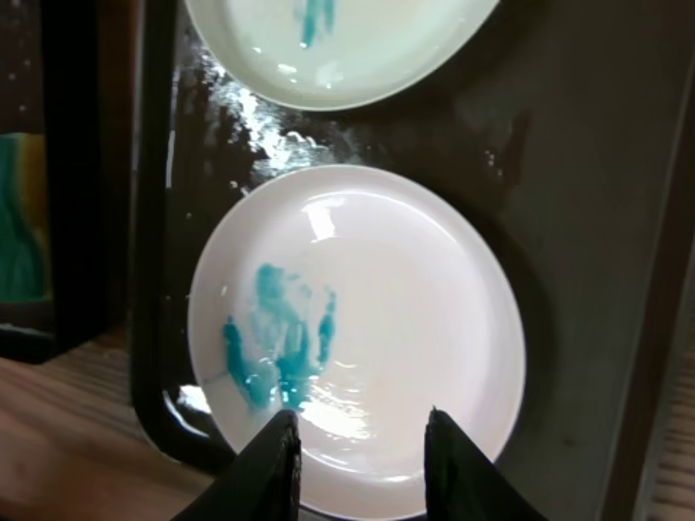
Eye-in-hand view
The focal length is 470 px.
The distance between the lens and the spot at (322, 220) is 255 mm.
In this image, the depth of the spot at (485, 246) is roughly 212 mm.
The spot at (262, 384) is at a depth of 281 mm.
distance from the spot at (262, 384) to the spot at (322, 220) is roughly 105 mm
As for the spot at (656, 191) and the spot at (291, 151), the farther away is the spot at (291, 151).
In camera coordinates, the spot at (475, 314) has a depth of 228 mm.
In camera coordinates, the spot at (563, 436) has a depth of 220 mm.
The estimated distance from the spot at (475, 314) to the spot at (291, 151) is 133 mm.
